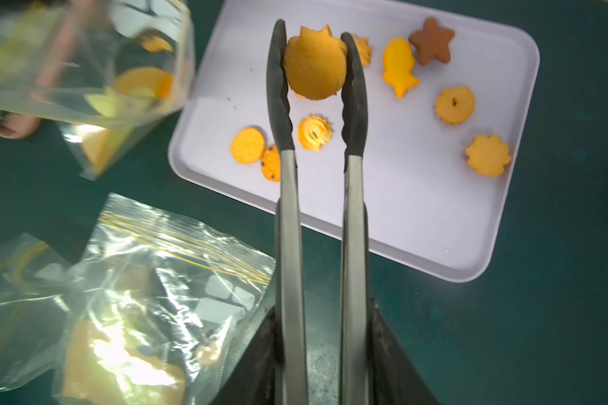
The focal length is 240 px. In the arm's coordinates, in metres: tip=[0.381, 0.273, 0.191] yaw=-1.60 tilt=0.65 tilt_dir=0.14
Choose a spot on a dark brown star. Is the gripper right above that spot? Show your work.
Dark brown star: at (432, 39)
Going straight down, the gripper lands at: (321, 323)
Gap right in the image: about 0.104 m
Gap up in the image: about 0.233 m
Image right, in the arm's axes = (cos(yaw), sin(yaw)) = (cos(-1.60), sin(-1.60)) = (-0.029, -1.000)
Image up, in the arm's axes = (-sin(yaw), cos(yaw)) = (1.000, -0.029)
Move = gap right * image right + gap up * image up = 0.104 * (-0.029, -1.000) + 0.233 * (1.000, -0.029) = (0.230, -0.111) m
Goal = tip + move = (0.381, 0.273) + (0.230, -0.111) = (0.611, 0.162) m
Length of the move = sqrt(0.230^2 + (-0.111)^2) = 0.255 m
Lined up (within 0.02 m)? 0.255 >= 0.02, so no
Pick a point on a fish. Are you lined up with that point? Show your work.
Fish: at (399, 65)
Going straight down, the gripper lands at: (321, 323)
Gap right in the image: about 0.068 m
Gap up in the image: about 0.207 m
Image right, in the arm's axes = (cos(yaw), sin(yaw)) = (cos(-1.60), sin(-1.60)) = (-0.029, -1.000)
Image up, in the arm's axes = (-sin(yaw), cos(yaw)) = (1.000, -0.029)
Move = gap right * image right + gap up * image up = 0.068 * (-0.029, -1.000) + 0.207 * (1.000, -0.029) = (0.205, -0.074) m
Goal = tip + move = (0.381, 0.273) + (0.205, -0.074) = (0.586, 0.199) m
Length of the move = sqrt(0.205^2 + (-0.074)^2) = 0.218 m
Lined up (within 0.02 m)? 0.218 >= 0.02, so no
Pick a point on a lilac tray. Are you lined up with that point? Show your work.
Lilac tray: at (432, 200)
Going straight down, the gripper lands at: (321, 323)
Gap right in the image: about 0.098 m
Gap up in the image: about 0.066 m
Image right, in the arm's axes = (cos(yaw), sin(yaw)) = (cos(-1.60), sin(-1.60)) = (-0.029, -1.000)
Image up, in the arm's axes = (-sin(yaw), cos(yaw)) = (1.000, -0.029)
Move = gap right * image right + gap up * image up = 0.098 * (-0.029, -1.000) + 0.066 * (1.000, -0.029) = (0.063, -0.100) m
Goal = tip + move = (0.381, 0.273) + (0.063, -0.100) = (0.444, 0.173) m
Length of the move = sqrt(0.063^2 + (-0.100)^2) = 0.118 m
Lined up (within 0.02 m)? 0.118 >= 0.02, so no
